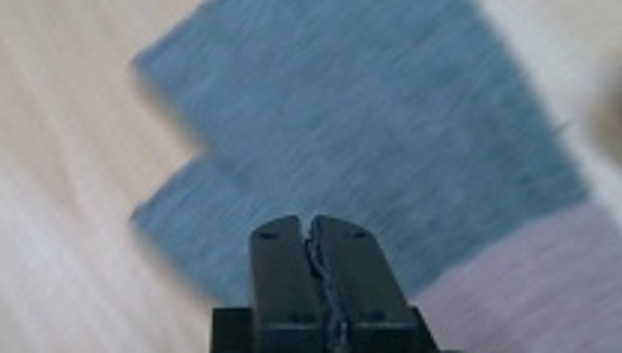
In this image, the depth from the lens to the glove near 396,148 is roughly 17 cm.
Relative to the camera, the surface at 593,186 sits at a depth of 17 cm.
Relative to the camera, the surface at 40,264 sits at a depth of 17 cm.
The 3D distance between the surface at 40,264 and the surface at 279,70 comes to 9 cm.
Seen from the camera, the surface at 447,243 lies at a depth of 17 cm.
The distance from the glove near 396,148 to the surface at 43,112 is 10 cm.
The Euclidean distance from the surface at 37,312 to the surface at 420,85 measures 12 cm.
